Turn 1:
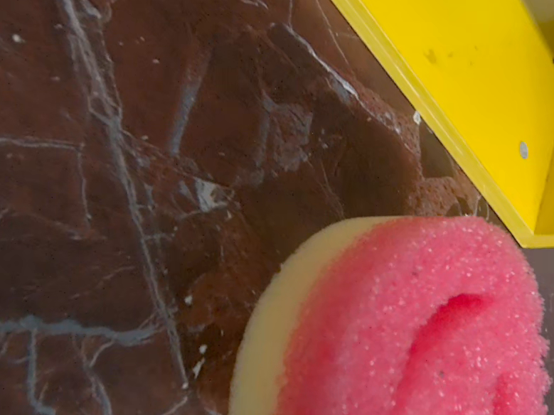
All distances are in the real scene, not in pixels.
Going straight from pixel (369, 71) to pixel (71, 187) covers fourteen centimetres.
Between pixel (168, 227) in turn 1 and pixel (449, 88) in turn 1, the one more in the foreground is pixel (168, 227) in turn 1.
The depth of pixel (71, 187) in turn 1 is fourteen centimetres.
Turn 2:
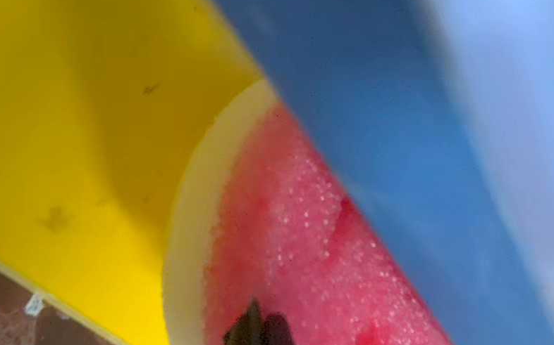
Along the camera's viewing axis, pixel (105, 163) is sixteen centimetres out.
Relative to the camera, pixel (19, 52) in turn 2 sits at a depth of thirteen centimetres.
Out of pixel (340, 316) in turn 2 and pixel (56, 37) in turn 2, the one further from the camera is pixel (56, 37) in turn 2.
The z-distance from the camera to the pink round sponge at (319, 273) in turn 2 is eleven centimetres.
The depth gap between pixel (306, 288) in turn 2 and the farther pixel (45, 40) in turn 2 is three centimetres.
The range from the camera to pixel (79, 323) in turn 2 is seventeen centimetres.
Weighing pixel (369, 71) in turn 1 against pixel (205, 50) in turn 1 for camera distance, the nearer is pixel (205, 50) in turn 1.
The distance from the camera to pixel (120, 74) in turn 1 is fifteen centimetres.
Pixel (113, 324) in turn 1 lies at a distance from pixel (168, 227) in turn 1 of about three centimetres.
